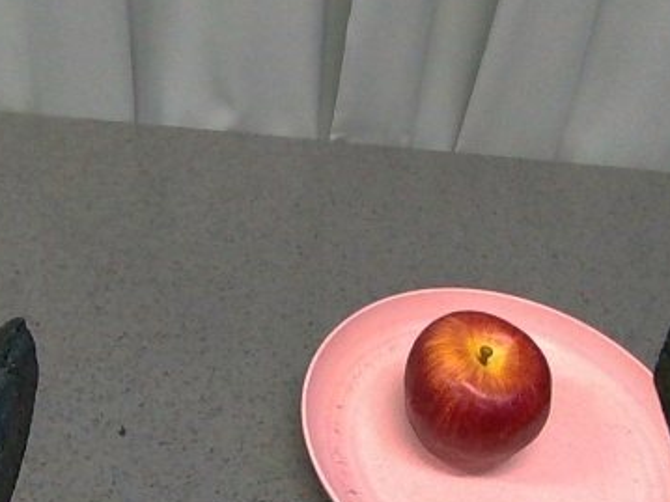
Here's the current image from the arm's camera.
Could you tell me whether the apple would fit into a gap 6 cm wide?
no
